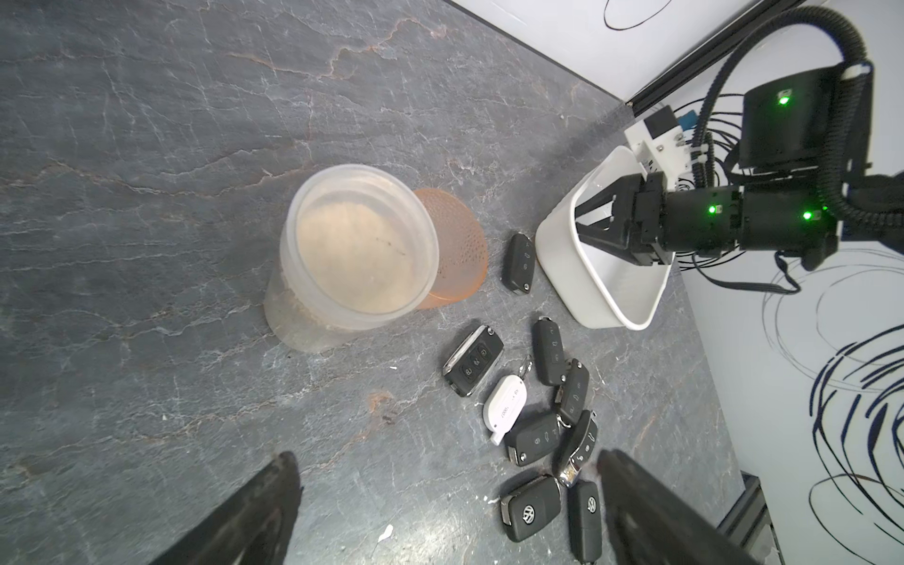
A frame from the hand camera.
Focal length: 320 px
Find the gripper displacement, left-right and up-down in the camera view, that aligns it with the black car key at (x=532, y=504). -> right by 2.9 inches / down by 7.6 inches
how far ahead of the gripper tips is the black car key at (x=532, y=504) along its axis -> about 4.0 inches
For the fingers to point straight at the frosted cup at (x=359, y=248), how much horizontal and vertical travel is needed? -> left by 1.4 inches / up by 1.7 inches
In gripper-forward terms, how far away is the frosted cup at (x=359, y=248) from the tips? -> about 2.3 inches
